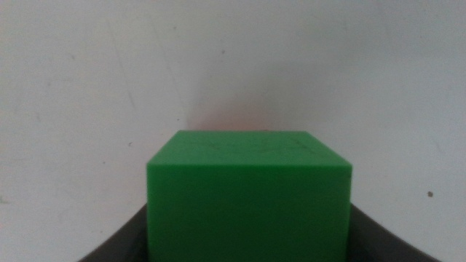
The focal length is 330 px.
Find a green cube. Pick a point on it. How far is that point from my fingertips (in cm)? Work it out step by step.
Where the fingertips would meet: at (246, 211), depth ≈ 11.9 cm
Green cube: at (248, 188), depth ≈ 9.1 cm
Forward = object depth - fingertip depth = 9.1 - 11.9 = -2.8 cm
Right of the fingertips ≈ 0.0 cm
Down from the fingertips ≈ -1.3 cm
Total distance = sqrt(forward^2 + right^2 + down^2) = sqrt((-2.8)^2 + 0.0^2 + (-1.3)^2) = 3.1 cm
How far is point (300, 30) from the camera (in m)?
0.187
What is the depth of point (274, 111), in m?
0.188
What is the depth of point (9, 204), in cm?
18.3
